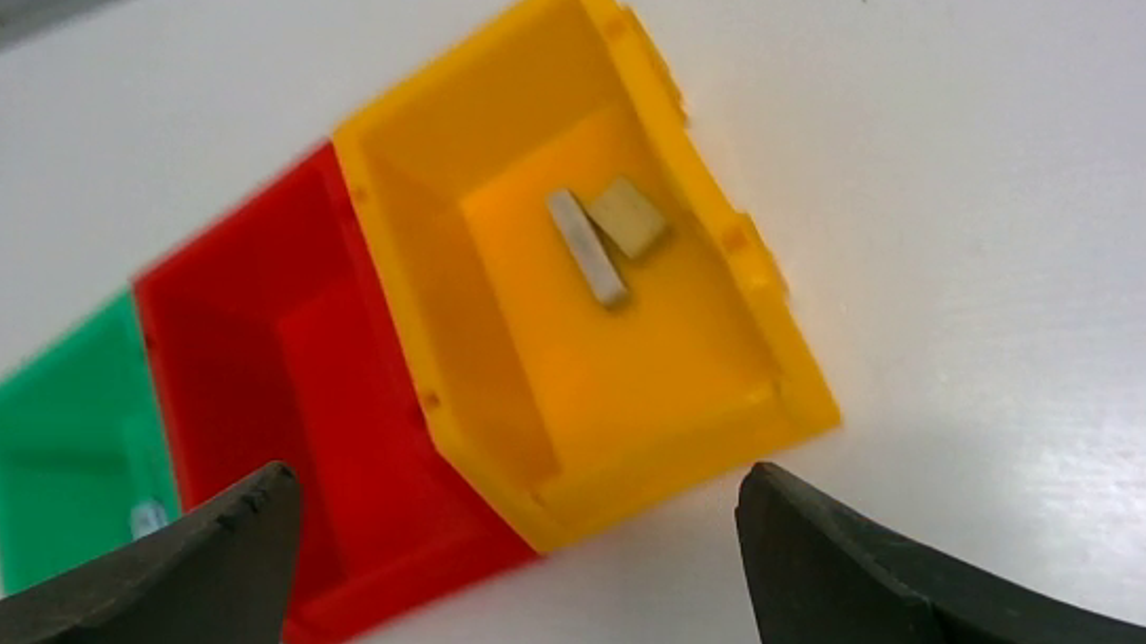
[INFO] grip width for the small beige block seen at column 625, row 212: 2 cm
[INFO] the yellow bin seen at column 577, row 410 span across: 12 cm
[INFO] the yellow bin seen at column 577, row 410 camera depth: 35 cm
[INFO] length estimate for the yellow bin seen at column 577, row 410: 18 cm
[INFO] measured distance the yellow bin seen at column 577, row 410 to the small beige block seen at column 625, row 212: 8 cm
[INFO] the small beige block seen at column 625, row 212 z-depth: 34 cm
